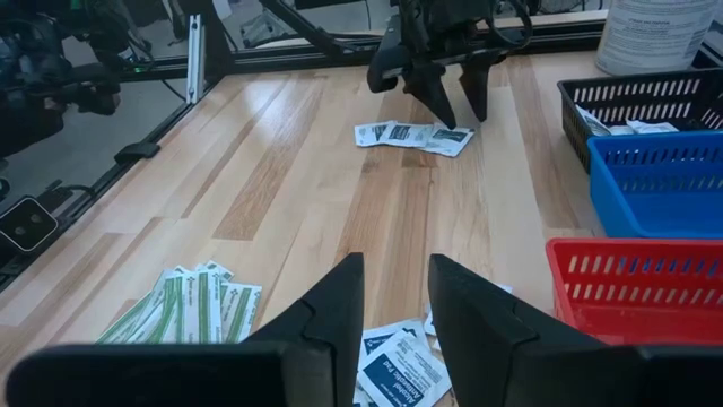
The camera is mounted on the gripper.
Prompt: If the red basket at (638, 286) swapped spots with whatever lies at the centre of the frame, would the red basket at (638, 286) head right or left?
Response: left

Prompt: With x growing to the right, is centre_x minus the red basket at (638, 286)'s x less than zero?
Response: yes

